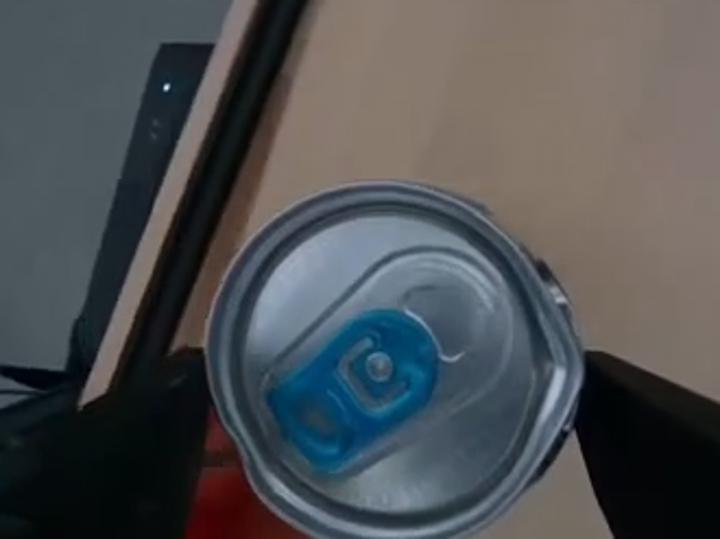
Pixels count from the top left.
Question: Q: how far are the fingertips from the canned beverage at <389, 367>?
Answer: 9 millimeters

